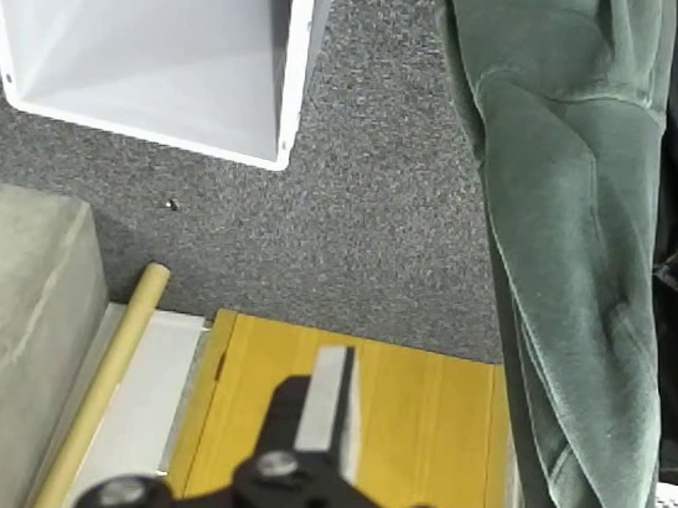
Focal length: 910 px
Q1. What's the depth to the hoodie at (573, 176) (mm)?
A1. 505 mm.

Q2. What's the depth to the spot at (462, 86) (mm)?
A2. 668 mm.

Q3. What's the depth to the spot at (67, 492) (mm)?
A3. 2496 mm.

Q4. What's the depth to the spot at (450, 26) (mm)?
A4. 711 mm.

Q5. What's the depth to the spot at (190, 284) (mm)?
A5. 2869 mm.

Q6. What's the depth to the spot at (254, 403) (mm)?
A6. 2716 mm.

